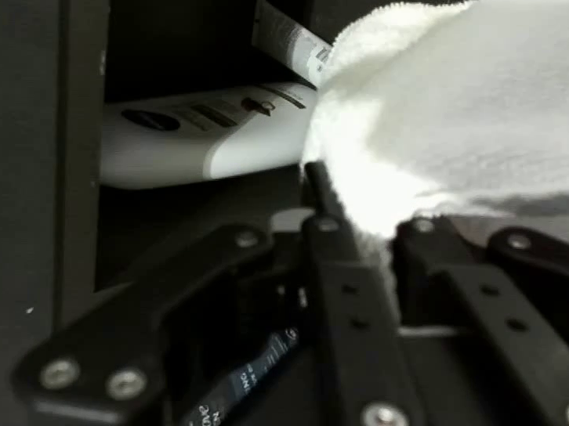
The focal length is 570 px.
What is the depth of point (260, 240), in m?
0.121
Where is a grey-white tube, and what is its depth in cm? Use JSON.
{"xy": [291, 41], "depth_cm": 44.4}
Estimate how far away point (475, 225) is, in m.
0.142
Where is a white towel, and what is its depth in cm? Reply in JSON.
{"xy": [538, 106], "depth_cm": 14.2}
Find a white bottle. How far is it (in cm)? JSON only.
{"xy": [210, 135], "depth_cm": 36.8}
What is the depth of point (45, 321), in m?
0.259
